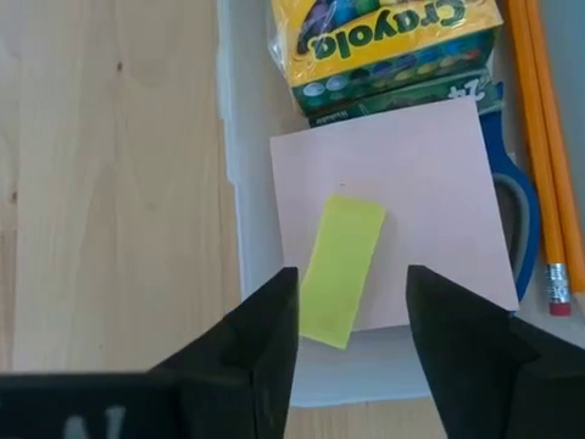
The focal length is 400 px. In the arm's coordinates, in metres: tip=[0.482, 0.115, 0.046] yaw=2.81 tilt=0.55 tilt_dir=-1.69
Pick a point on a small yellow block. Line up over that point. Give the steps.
Small yellow block: pixel (343, 270)
Where the gripper would land: (357, 289)
Error right in the image ≈ -0.004 m
Error up in the image ≈ 0.006 m
Image right, in the arm's axes = (cos(yaw), sin(yaw)) = (cos(2.81), sin(2.81)) = (-0.946, 0.326)
Image up, in the arm's axes = (-sin(yaw), cos(yaw)) = (-0.326, -0.946)
Move = error right × image right + error up × image up = -0.004 × (-0.946, 0.326) + 0.006 × (-0.326, -0.946) = (0.002, -0.007) m
Goal = tip + move = (0.482, 0.115) + (0.002, -0.007) = (0.484, 0.108) m
Length of the move = √(0.002² + (-0.007)²) = 0.007 m
Lined up before the move (within 0.02 m)? 0.007 < 0.02, so yes
